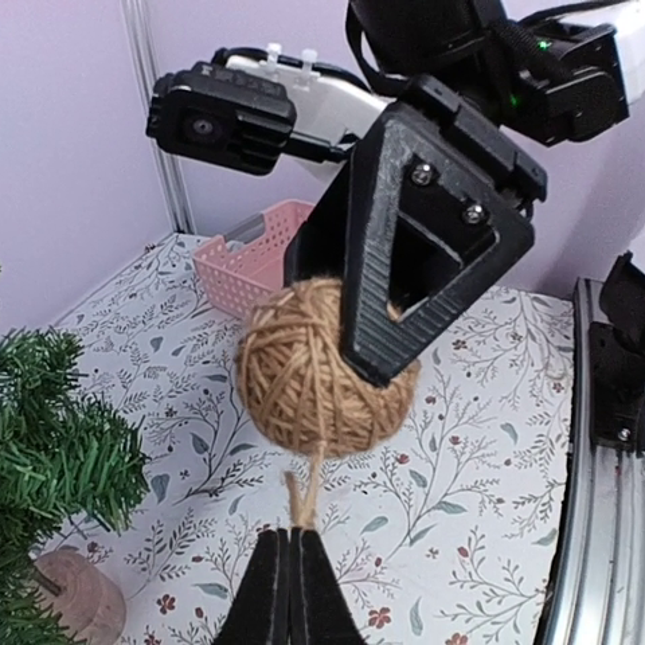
Question: With +z pointing forward from the camera, does the pale wooden round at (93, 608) have the greater z coordinate compared with the twine ball?
Answer: yes

Question: If a lamp at the camera lit two equally pale objects, which would get less light, the twine ball or the pale wooden round?
Answer: the pale wooden round

Question: To blur out the pale wooden round for privacy, which half of the image can stay sharp, right or left?
Answer: right

Question: If this image were mirrored left-to-right, would the twine ball then be to the left or right of the pale wooden round?
Answer: left

Question: If the robot must leave behind whichever item appears nearer the top of the photo, which of the pale wooden round or the twine ball does it take?
Answer: the pale wooden round

Question: Ranking the objects by how close they appear to the image's bottom edge, closest first, does the pale wooden round rank above the twine ball?
Answer: yes

